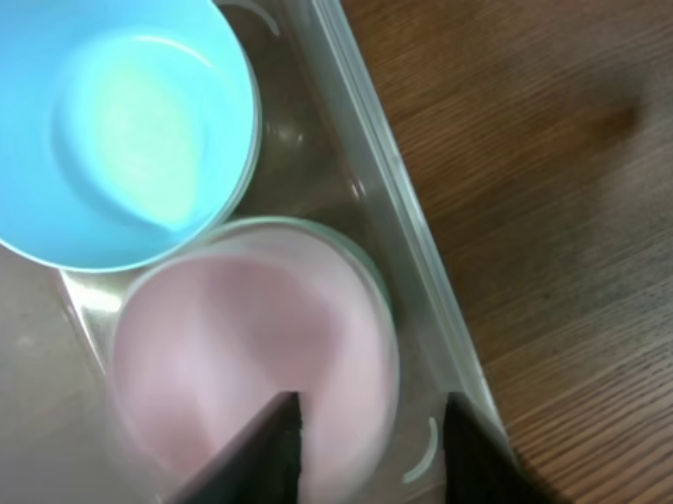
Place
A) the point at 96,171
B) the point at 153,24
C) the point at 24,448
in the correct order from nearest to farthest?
the point at 153,24 < the point at 96,171 < the point at 24,448

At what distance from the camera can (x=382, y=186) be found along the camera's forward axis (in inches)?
9.20

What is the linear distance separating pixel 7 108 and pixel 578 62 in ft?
0.862

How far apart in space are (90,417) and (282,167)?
16.7cm

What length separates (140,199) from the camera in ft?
0.724

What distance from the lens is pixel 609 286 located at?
230mm

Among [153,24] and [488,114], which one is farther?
[488,114]

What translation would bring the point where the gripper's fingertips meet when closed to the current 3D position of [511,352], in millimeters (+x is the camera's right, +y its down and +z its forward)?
(86, 20, 141)

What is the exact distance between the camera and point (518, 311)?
0.234 metres

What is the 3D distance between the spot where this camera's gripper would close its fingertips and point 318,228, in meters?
0.149

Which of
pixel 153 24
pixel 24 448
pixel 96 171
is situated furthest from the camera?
pixel 24 448

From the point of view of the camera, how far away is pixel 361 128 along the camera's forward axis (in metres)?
0.232

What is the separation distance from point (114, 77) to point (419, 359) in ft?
0.653

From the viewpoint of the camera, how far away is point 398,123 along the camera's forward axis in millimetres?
231

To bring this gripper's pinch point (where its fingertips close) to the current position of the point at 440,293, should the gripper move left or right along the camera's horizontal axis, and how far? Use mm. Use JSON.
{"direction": "right", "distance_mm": 48}

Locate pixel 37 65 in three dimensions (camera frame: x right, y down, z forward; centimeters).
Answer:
(-12.4, -7.8, 19.9)

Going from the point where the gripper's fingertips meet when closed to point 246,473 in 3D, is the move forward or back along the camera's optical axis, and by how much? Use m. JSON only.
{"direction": "back", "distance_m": 0.033}

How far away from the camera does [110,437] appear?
250mm

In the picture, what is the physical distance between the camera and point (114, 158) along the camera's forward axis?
21.9 centimetres

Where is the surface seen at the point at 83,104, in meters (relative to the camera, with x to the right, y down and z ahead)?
(-0.114, -0.067, 0.215)

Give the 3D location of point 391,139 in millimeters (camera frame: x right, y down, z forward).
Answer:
(29, -58, 232)

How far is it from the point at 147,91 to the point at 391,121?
4.54 inches

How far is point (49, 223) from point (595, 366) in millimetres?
269

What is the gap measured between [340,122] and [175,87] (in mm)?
78

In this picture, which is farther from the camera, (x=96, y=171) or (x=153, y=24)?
(x=96, y=171)

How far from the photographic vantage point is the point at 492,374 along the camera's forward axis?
23.7 cm

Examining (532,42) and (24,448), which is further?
(24,448)
